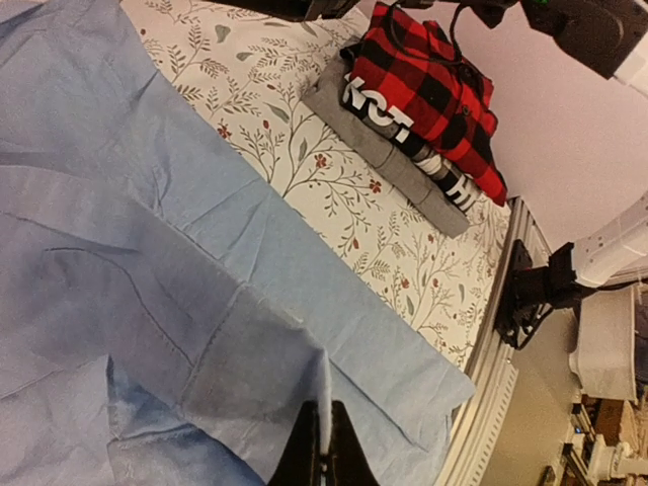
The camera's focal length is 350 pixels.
What's the z-distance of pixel (177, 37) from the camera?
a) 6.3 cm
b) 29.2 cm
c) 13.6 cm
b)
What's the range from the camera to pixel (395, 46)?
a) 266.3 cm
b) 69.3 cm
c) 35.3 cm
d) 135.8 cm
c)
Next: pixel (311, 126) or pixel (570, 444), which is closer to the camera?
a) pixel (311, 126)
b) pixel (570, 444)
a)
Given 20 cm, is pixel (230, 126) nearer the camera than that?
a) Yes
b) No
b)
Tell me the distance from the viewpoint to pixel (155, 26).
a) 55.4 cm
b) 27.9 cm
b)
Please report the distance between the lens and pixel (424, 103).
a) 21.8 cm
b) 34.2 cm
b)
